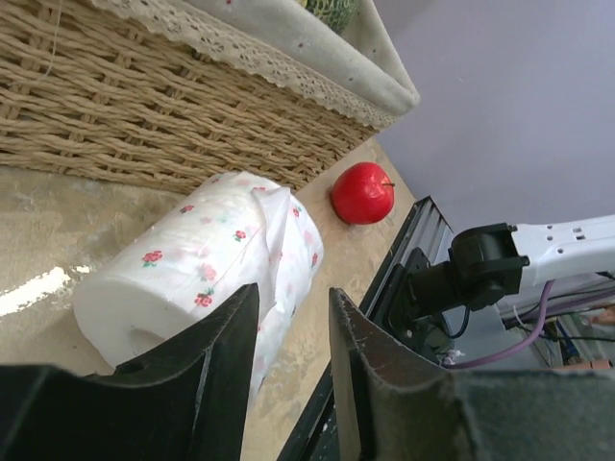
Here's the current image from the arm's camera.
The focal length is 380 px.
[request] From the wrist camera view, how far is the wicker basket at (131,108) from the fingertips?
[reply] Around 15.6cm to the wicker basket.
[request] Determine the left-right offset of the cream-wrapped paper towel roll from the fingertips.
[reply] For the cream-wrapped paper towel roll: 3.1cm to the left.
